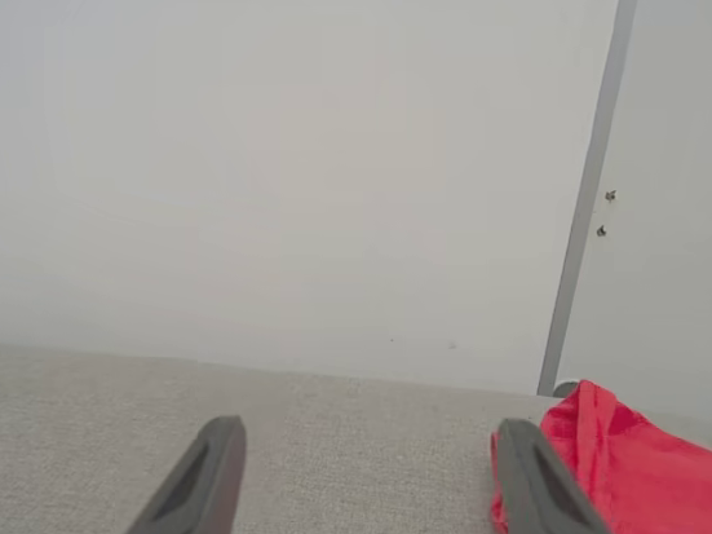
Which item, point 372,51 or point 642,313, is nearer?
point 372,51

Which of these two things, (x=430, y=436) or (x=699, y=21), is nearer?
(x=430, y=436)

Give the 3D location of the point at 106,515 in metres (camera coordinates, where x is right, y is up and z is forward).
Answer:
(-0.124, -0.123, 0.304)

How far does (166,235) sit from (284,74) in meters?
0.20

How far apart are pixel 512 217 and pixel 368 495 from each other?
0.39 metres

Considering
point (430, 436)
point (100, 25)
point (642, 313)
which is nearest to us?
point (430, 436)

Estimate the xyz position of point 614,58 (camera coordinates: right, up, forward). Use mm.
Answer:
(255, 204, 644)

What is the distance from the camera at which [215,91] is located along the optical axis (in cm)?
62.6

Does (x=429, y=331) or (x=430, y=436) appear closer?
(x=430, y=436)

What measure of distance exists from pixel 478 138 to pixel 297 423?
36.0 cm

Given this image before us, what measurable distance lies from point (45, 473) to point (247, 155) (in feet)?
1.27

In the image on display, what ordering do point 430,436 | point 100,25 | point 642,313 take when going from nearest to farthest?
point 430,436 < point 100,25 < point 642,313

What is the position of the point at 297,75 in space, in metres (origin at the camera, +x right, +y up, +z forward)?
(-0.056, 0.179, 0.621)

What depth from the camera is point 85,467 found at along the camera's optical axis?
33.9 cm

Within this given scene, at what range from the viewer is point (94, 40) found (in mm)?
615

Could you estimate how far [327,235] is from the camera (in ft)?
2.18

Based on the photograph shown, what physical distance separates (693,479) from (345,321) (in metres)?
0.41

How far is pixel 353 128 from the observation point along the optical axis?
2.076 ft

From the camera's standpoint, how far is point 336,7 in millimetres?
601

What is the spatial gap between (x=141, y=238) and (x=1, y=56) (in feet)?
0.70

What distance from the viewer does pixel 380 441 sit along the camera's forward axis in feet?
1.27

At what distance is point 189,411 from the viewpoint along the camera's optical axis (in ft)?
1.33

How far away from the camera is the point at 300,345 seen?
701 mm
